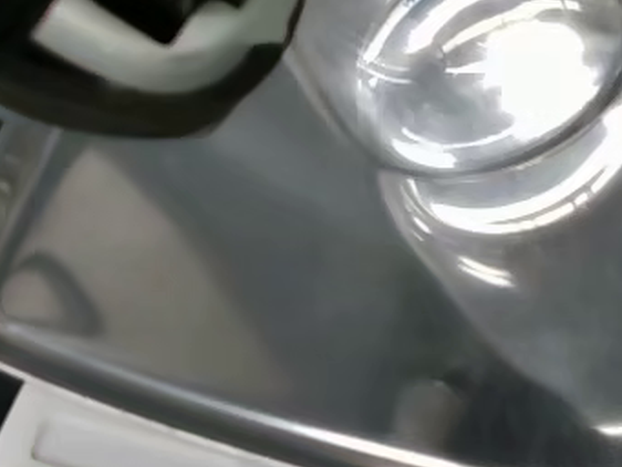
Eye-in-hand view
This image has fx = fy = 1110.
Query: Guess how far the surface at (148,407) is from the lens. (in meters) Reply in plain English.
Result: In this image, the depth of the surface at (148,407) is roughly 0.160 metres.
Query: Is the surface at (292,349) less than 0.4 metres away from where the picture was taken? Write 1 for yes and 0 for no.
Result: 1
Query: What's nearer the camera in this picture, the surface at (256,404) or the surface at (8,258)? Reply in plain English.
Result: The nearer to the camera, of the surface at (256,404) and the surface at (8,258), is the surface at (256,404).
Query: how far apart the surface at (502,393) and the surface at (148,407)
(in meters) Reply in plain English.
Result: From the surface at (502,393) to the surface at (148,407) it is 0.051 metres.
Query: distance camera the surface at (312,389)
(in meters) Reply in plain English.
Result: The surface at (312,389) has a depth from the camera of 0.153 metres.
